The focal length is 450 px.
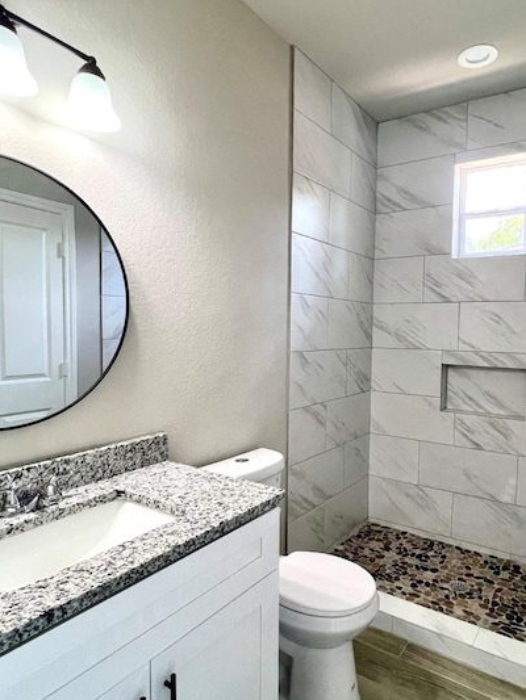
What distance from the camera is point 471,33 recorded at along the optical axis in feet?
6.49

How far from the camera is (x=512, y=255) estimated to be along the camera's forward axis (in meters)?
2.44

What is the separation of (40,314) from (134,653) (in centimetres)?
92

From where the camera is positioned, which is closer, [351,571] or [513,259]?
[351,571]

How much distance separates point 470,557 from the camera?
99.1 inches

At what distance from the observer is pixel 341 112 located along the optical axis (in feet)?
8.45

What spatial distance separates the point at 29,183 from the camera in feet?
4.42

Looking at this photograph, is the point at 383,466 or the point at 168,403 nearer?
the point at 168,403

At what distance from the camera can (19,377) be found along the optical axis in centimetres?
135

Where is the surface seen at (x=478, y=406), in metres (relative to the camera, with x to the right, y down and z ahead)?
(1.34, 0.35, 2.61)

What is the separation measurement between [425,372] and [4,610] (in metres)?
2.48

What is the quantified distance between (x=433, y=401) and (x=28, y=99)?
8.03 ft

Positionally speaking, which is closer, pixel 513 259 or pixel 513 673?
pixel 513 673

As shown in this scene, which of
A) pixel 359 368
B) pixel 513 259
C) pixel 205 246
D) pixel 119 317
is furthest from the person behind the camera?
pixel 359 368

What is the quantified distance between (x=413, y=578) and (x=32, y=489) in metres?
1.97

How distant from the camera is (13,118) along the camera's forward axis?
1312 millimetres

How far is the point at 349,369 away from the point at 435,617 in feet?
4.55

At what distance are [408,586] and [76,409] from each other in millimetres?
1881

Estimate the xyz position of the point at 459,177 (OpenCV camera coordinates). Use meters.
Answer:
(1.22, -1.06, 2.65)

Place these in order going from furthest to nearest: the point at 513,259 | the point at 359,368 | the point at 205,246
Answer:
the point at 359,368 > the point at 513,259 > the point at 205,246

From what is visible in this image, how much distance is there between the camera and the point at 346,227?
2.67m

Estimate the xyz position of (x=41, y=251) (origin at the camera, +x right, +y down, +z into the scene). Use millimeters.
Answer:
(-613, -278, 1389)

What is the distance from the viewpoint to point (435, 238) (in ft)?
8.89
